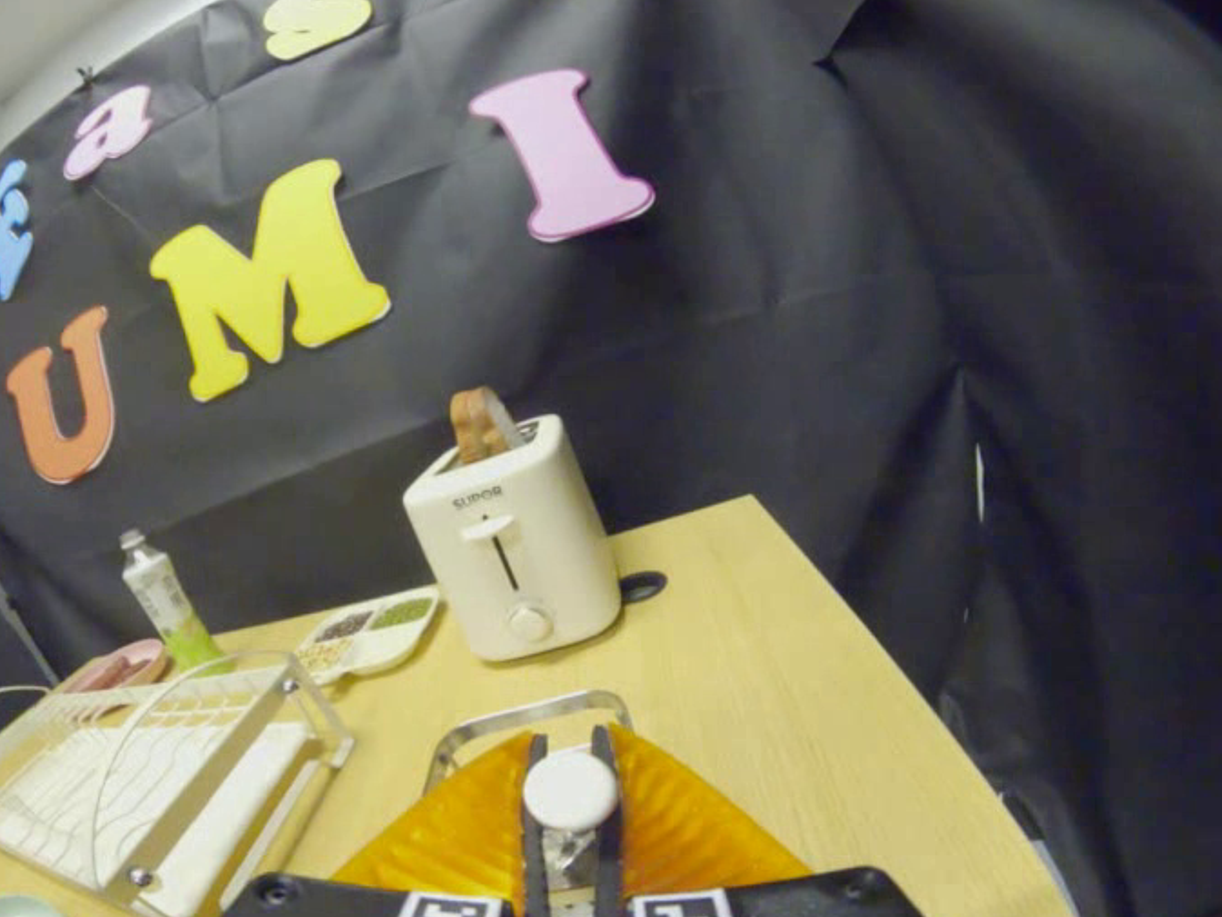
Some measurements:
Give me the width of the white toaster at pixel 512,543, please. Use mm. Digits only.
125

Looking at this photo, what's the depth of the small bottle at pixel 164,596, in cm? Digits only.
52.5

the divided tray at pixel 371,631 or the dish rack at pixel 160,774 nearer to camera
dish rack

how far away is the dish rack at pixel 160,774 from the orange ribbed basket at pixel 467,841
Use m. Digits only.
0.422

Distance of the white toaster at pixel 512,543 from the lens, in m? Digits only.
0.388

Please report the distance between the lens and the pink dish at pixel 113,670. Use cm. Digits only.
58.0

